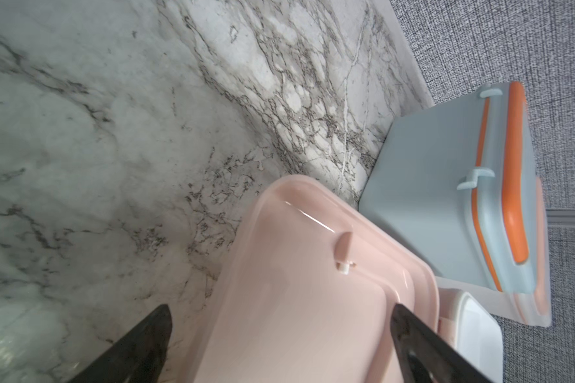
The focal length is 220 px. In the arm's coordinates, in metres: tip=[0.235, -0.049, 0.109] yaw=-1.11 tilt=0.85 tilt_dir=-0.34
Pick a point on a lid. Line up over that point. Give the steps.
Lid: pixel (468, 340)
Where the gripper would land: (197, 268)
Offset right in the image ≈ 0.220 m
Offset up in the image ≈ -0.075 m
Image right, in the arm's axes = (cos(yaw), sin(yaw)) = (cos(-1.11), sin(-1.11)) = (0.445, -0.896)
Image up, in the arm's axes = (-sin(yaw), cos(yaw)) = (0.896, 0.445)
Move = offset right * image right + offset up * image up = 0.220 * (0.445, -0.896) + (-0.075) * (0.896, 0.445) = (0.031, -0.230) m
New position = tip + move = (0.235, -0.049) + (0.031, -0.230) = (0.266, -0.279) m
Distance to move = sqrt(0.031^2 + (-0.230)^2) = 0.232 m
Already lined up (within 0.02 m)? 0.232 >= 0.02, so no
